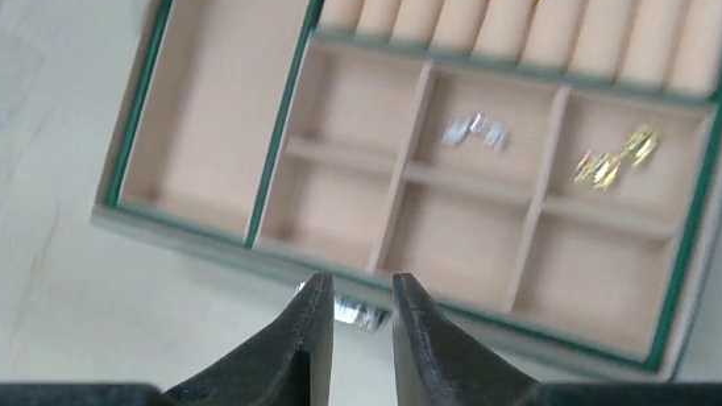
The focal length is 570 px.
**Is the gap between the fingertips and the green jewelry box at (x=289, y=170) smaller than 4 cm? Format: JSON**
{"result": false}

